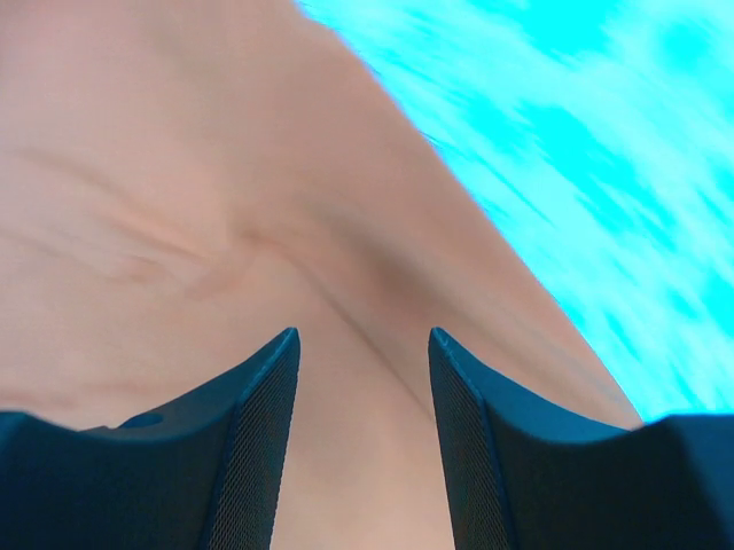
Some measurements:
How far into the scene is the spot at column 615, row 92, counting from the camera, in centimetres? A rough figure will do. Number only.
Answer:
23
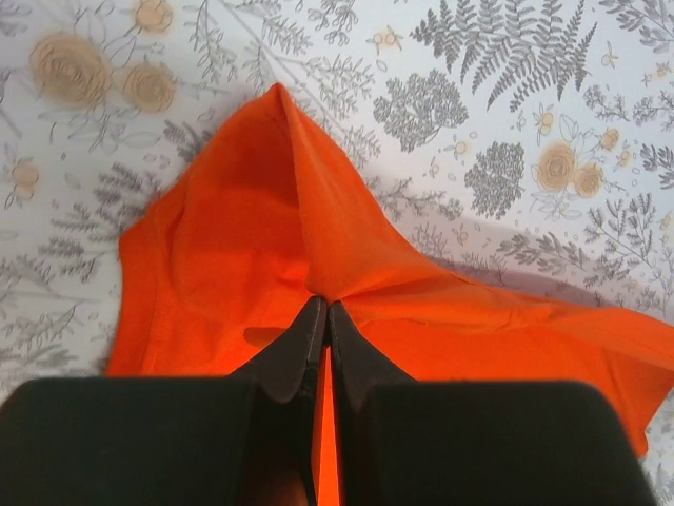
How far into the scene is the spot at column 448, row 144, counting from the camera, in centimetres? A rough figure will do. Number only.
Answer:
31
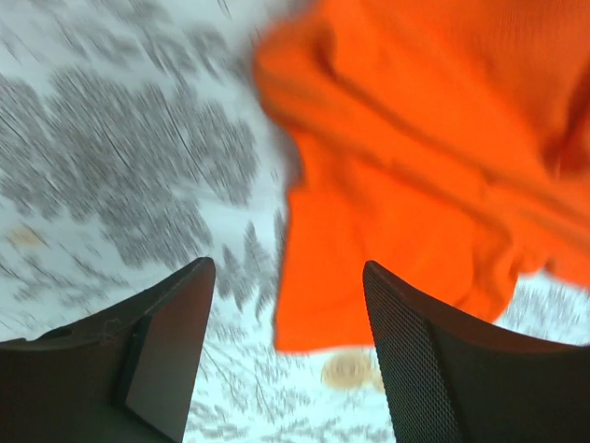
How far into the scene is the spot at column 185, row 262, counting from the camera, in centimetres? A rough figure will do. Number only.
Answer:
22
